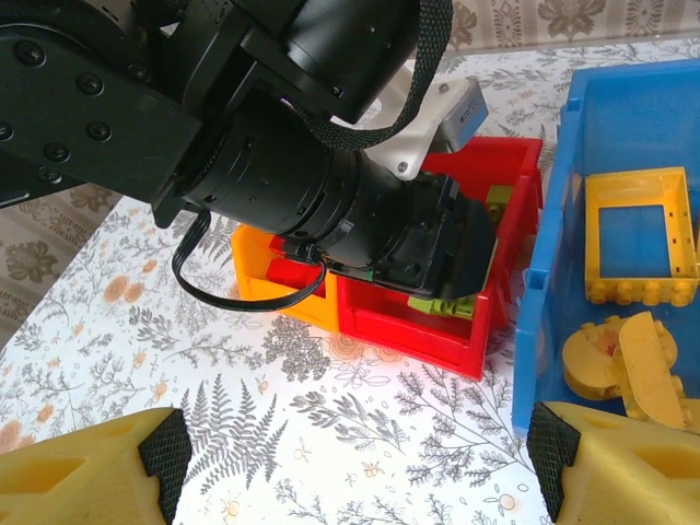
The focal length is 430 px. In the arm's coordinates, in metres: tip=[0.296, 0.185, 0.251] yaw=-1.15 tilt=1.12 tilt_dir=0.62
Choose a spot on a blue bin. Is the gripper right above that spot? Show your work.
Blue bin: pixel (546, 251)
Going straight down, the gripper lands at: (499, 524)
Gap right in the image ≈ 0.064 m
Gap up in the image ≈ 0.117 m
Image right, in the arm's axes = (cos(yaw), sin(yaw)) = (cos(-1.15), sin(-1.15)) = (0.408, -0.913)
Image up, in the arm's axes = (-sin(yaw), cos(yaw)) = (0.913, 0.408)
Move = gap right · image right + gap up · image up = 0.064 · (0.408, -0.913) + 0.117 · (0.913, 0.408) = (0.133, -0.011) m
Goal = tip + move = (0.296, 0.185) + (0.133, -0.011) = (0.429, 0.174) m
Length of the move = √(0.133² + (-0.011)²) = 0.133 m
Lined up (within 0.02 m)? 0.133 ≥ 0.02, so no
